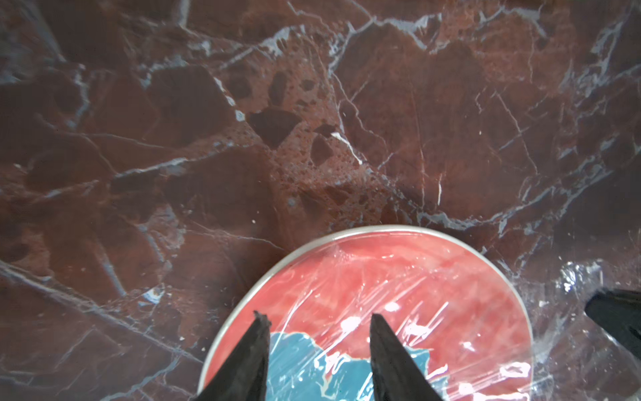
Please state the horizontal and vertical adjustment that aligns the gripper's axis with the plastic wrap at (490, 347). Report lengths in mm.
=> Right: 122 mm, down: 71 mm.
Report the depth value at the plastic wrap. Report lengths in mm.
=> Around 159 mm.
